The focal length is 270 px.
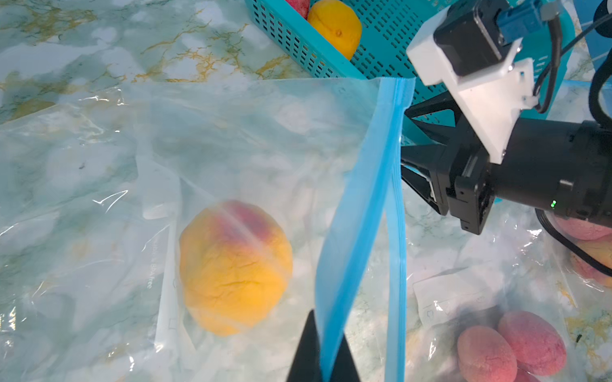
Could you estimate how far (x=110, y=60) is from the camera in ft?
0.901

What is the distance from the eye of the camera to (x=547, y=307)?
38.7cm

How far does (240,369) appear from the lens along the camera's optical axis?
285mm

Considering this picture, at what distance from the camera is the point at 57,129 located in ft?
0.856

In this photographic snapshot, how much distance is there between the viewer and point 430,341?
1.109ft

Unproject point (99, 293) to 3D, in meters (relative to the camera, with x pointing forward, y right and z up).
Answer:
(0.261, -0.186, -0.085)

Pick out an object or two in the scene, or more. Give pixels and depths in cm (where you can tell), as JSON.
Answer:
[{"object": "clear zip-top bag", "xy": [84, 194]}, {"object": "yellow-orange peach", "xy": [236, 268], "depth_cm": 20.1}]

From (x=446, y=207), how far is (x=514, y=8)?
124 mm

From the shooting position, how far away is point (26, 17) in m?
0.260

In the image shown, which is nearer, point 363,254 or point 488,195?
point 363,254

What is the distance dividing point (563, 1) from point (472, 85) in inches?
22.76

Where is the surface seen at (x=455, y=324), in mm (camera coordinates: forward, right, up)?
(348, 190, -157)

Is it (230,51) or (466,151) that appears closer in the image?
(466,151)

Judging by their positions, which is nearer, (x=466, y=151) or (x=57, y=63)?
(x=466, y=151)

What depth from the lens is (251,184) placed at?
0.300 metres

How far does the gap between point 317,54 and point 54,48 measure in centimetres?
25.6

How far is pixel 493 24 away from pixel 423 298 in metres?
0.297

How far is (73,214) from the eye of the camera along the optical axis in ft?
0.853
